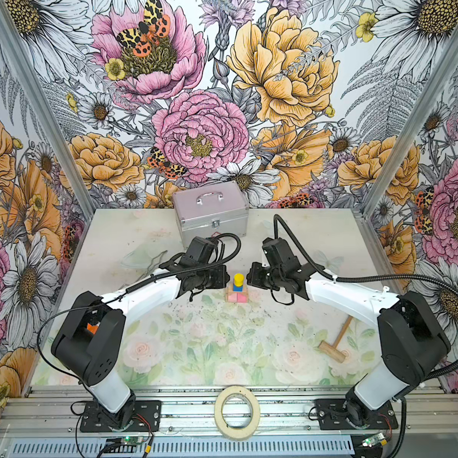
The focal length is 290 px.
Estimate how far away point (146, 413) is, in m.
0.75
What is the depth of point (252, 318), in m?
0.93
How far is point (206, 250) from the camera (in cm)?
71.6
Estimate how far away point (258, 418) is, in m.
0.73
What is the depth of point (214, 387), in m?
0.81
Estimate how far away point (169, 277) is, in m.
0.61
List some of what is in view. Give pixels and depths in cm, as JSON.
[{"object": "masking tape roll", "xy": [221, 423], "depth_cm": 71.6}, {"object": "aluminium front rail", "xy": [194, 426], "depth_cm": 74.4}, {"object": "wooden toy mallet", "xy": [331, 351], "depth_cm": 84.0}]
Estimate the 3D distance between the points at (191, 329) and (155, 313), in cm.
13.0
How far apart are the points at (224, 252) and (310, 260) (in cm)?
22.3
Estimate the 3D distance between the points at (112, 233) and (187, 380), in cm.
62.3
